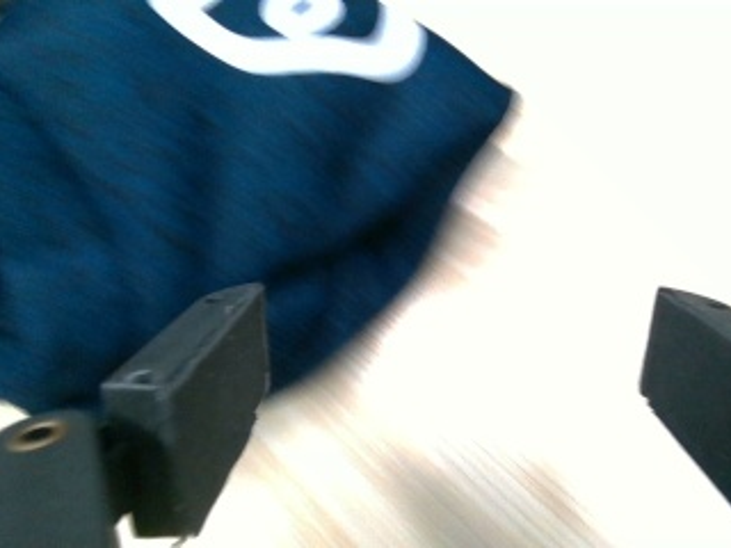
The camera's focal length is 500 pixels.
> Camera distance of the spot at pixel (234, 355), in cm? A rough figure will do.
8
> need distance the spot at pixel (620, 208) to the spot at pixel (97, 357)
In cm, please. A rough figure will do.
17
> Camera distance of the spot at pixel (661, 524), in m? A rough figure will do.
0.12
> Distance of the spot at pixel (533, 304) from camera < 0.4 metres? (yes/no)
Yes.
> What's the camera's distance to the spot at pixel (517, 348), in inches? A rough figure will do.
6
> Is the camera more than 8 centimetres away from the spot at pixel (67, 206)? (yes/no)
Yes.
